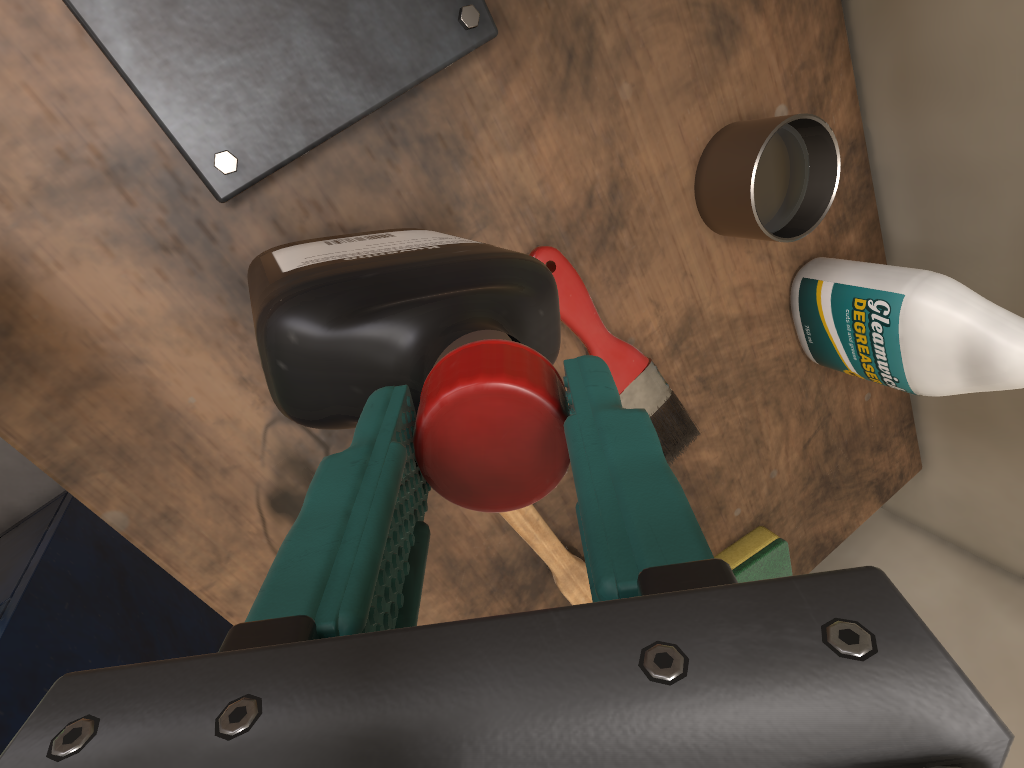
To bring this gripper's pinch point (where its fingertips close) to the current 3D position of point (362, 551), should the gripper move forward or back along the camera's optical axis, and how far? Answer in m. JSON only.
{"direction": "back", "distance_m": 0.059}

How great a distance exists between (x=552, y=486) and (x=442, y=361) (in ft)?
0.138

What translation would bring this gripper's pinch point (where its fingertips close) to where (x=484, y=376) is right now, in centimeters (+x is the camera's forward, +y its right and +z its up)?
(-2.2, -0.2, 1.1)

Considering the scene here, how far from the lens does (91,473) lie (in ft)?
1.067

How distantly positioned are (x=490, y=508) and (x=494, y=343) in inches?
1.63

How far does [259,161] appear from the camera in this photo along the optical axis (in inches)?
11.67

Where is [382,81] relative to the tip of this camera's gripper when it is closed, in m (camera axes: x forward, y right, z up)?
(0.156, -0.064, 0.169)

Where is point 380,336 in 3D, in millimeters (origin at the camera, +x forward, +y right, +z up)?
(180, -41, 15)

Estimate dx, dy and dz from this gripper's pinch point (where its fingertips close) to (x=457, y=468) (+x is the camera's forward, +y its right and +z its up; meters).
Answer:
(-0.013, -0.009, -0.011)

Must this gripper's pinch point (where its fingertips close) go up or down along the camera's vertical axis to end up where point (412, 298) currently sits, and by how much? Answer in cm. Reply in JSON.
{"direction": "up", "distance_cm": 3.8}

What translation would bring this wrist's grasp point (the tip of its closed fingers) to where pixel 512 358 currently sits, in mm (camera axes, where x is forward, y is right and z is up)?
(-13, 5, 15)

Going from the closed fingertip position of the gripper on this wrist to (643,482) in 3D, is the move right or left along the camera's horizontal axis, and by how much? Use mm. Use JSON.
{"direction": "right", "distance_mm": 26}

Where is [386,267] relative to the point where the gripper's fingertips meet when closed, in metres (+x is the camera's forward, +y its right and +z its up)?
(0.058, -0.041, 0.051)

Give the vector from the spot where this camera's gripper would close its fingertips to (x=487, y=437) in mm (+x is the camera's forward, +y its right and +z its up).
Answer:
(-17, -1, -4)

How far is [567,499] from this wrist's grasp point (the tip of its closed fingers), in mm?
336

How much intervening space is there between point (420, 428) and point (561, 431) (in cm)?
3.3

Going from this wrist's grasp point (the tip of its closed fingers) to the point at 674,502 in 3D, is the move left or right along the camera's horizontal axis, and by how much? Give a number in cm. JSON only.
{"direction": "right", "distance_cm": 3.0}

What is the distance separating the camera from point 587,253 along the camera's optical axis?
0.414 metres

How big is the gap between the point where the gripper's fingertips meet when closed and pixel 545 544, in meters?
0.299

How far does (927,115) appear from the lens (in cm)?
44.4
